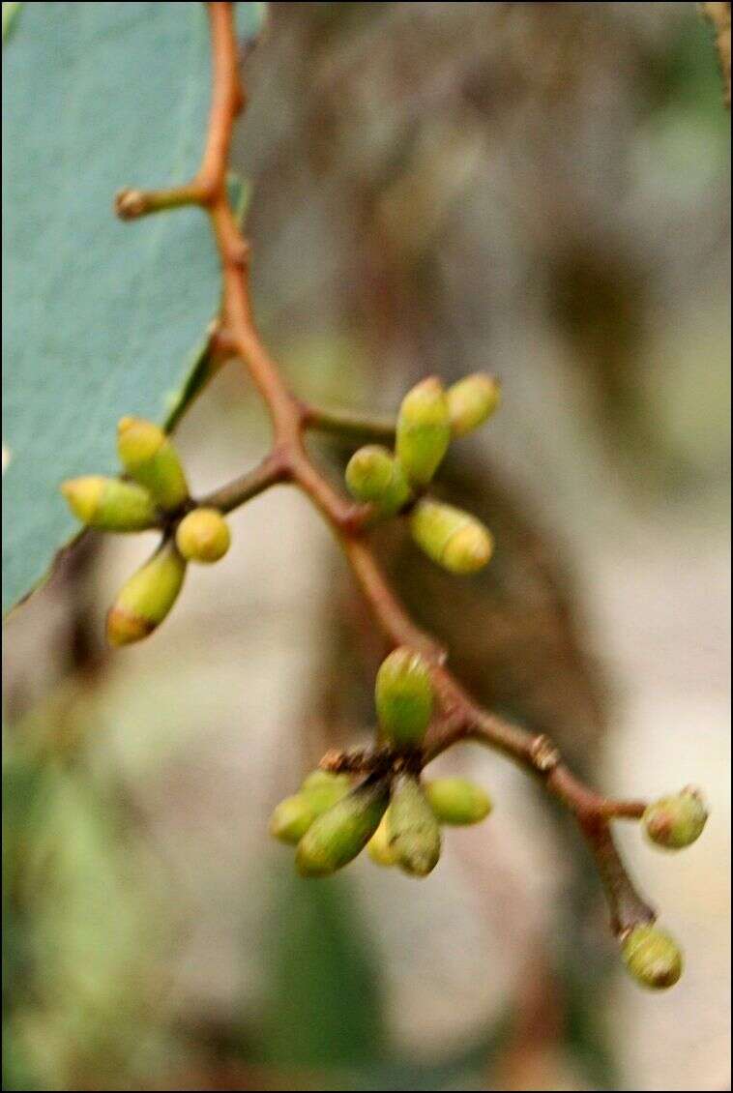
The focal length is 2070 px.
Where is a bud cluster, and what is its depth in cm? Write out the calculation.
Pixel: (384, 792)
Edges: (325, 875), (429, 670)
Size in pixels = sqrt((429 - 325)**2 + (875 - 670)**2) = 230 px
True size ~ 1.4 cm
Distance = focal length * true size / size in pixels = 2070 * 1.4 / 230 = 12.6 cm
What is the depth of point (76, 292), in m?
0.184
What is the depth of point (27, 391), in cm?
18.3
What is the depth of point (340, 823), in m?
0.125
